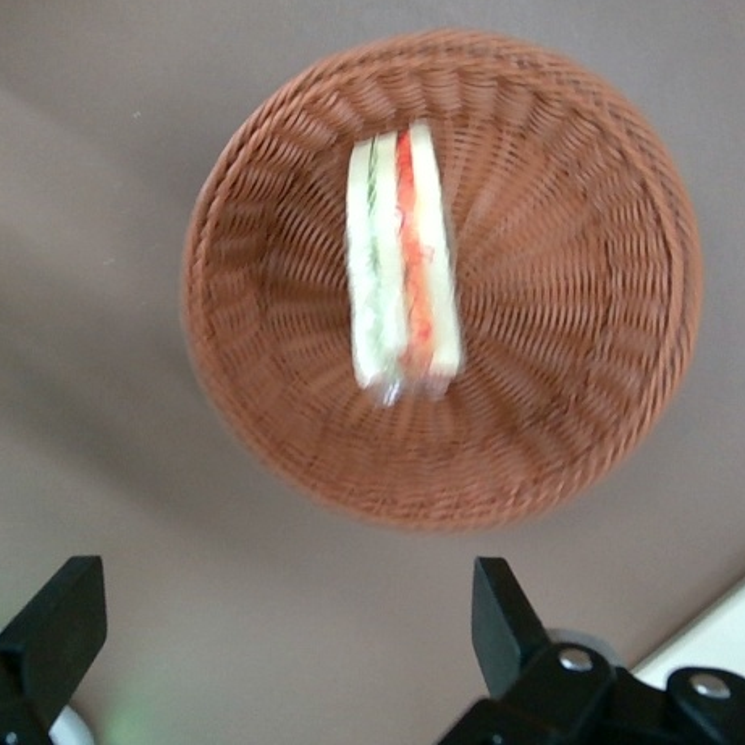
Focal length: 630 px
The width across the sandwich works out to 0.054 m.
